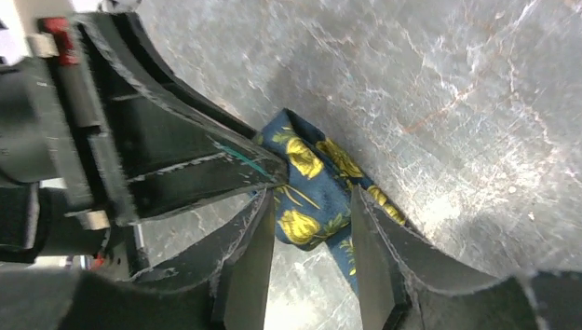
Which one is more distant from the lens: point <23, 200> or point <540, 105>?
Point <23, 200>.
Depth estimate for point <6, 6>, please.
177 mm.
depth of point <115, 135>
190 mm.
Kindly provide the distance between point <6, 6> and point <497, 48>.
223 mm.
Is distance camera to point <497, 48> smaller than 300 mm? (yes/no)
Yes.
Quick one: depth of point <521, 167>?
172 mm.
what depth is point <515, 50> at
181 mm.
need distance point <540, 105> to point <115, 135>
193 mm.
